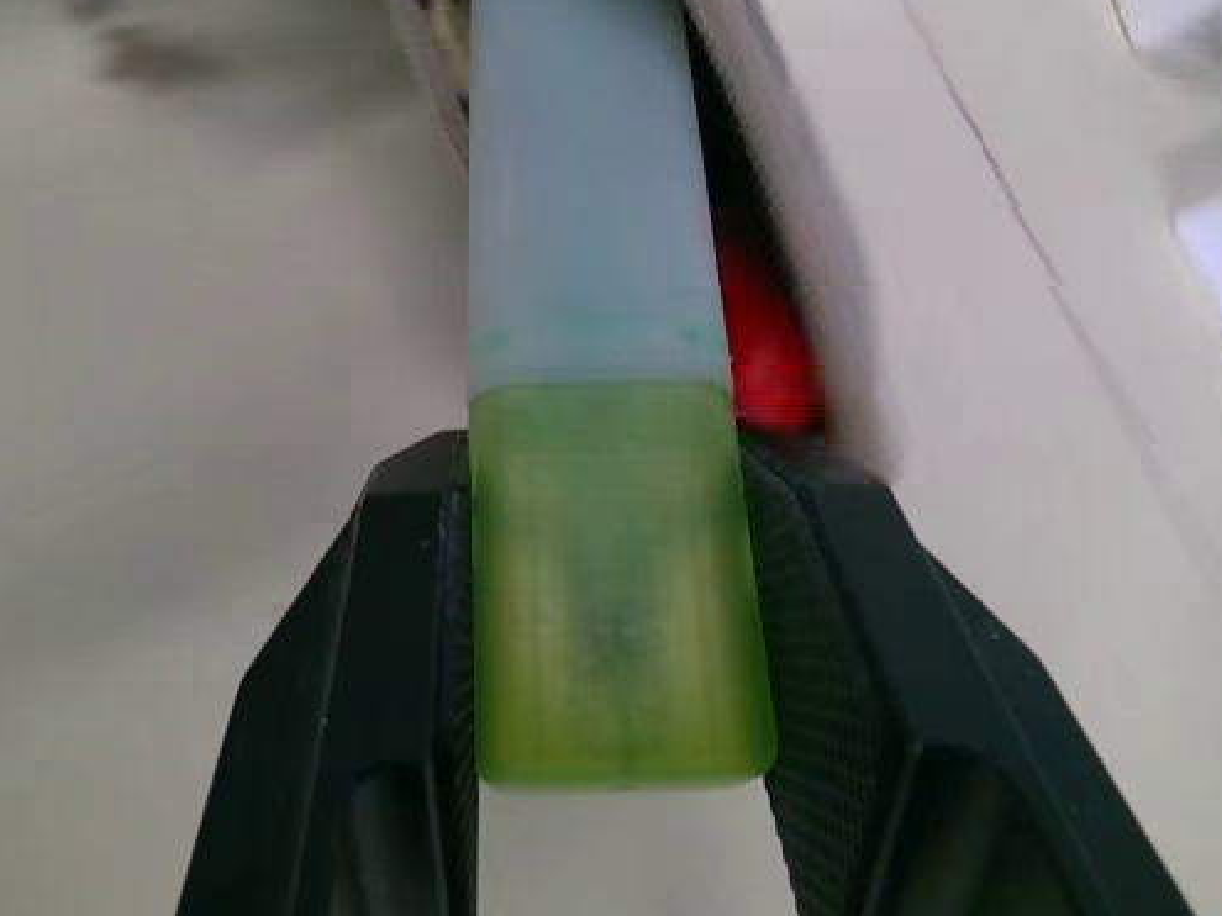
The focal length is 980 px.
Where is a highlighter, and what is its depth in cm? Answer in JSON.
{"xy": [598, 381], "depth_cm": 8.6}
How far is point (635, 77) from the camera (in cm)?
9.8
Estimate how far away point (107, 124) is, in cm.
14.6
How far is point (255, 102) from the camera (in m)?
0.157
